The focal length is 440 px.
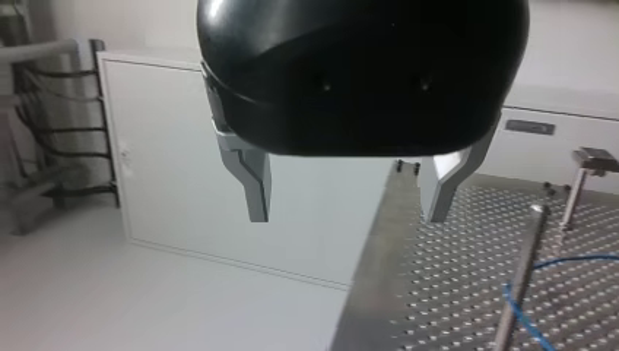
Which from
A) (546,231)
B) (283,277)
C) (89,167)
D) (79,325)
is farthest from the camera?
(89,167)

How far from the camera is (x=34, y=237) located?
5.630 feet

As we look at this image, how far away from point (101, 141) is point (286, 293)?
1000 mm

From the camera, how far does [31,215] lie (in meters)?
1.769

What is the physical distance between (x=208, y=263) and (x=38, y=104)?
2.955 ft

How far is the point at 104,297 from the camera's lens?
1.428 metres

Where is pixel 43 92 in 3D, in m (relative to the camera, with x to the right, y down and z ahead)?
(-1.039, -0.369, 1.702)

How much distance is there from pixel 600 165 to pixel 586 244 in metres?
0.106

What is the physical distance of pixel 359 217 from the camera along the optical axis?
140.5cm

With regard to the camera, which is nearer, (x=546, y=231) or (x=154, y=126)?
(x=546, y=231)

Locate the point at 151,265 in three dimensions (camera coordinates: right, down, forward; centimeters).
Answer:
(-58.6, 27.3, 159.6)

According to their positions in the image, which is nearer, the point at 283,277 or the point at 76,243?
the point at 283,277

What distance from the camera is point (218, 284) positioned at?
4.992ft

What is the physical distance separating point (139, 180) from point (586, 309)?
1.459 meters

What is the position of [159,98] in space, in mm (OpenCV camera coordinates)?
(-496, -290, 1425)

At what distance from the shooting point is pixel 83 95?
1748mm

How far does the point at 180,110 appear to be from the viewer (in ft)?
4.658

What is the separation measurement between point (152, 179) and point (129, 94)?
299mm

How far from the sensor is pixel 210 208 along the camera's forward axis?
1.551 meters

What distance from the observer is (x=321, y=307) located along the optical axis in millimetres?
1444

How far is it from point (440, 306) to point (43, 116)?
181.0 centimetres

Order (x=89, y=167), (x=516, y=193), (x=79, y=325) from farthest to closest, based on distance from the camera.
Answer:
(x=89, y=167), (x=79, y=325), (x=516, y=193)

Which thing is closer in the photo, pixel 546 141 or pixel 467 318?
pixel 467 318
